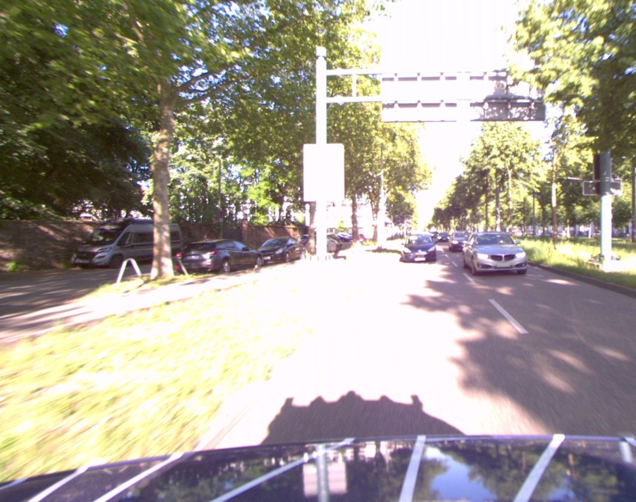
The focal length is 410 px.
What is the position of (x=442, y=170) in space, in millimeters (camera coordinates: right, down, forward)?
(20126, -12796, 61355)

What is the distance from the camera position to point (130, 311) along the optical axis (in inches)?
364

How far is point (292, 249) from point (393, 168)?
2670 centimetres

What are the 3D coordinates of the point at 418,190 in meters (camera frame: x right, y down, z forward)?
(13.43, -7.91, 50.94)

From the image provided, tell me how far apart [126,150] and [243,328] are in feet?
95.0

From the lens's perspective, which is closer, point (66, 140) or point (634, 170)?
point (66, 140)

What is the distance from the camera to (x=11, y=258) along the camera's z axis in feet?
76.1

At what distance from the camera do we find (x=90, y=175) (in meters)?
30.1

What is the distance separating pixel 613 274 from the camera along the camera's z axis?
10.6 meters

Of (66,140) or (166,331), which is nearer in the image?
(166,331)

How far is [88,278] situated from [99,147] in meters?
17.3

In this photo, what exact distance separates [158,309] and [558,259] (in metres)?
12.4

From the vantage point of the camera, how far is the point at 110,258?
24.6m

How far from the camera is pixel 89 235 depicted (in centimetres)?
2577

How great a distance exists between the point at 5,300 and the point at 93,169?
56.5 feet

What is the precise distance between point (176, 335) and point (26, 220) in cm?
2252

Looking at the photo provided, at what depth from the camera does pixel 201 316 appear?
8.22 metres

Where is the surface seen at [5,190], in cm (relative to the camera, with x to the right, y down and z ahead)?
(-1444, -305, 2436)

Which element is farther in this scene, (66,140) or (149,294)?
(66,140)

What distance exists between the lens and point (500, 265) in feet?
43.8

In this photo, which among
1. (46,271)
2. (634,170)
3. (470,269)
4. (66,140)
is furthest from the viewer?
(634,170)

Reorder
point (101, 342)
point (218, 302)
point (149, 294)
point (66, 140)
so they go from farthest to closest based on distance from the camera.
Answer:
point (66, 140)
point (149, 294)
point (218, 302)
point (101, 342)

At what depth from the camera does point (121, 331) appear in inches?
283
